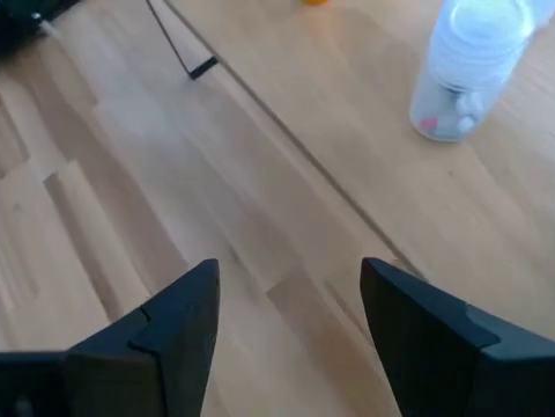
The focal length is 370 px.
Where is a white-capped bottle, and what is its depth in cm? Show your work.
Position in the image: (467, 64)
Endpoints: (433, 29), (509, 79)
Size in pixels = sqrt((509 - 433)**2 + (79 - 29)**2) = 91 px
True size ~ 3.6 cm
Depth = focal length * true size / size in pixels = 370 * 3.6 / 91 = 14.6 cm
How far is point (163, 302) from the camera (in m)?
0.076
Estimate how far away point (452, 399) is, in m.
0.064
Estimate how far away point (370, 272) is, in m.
0.098
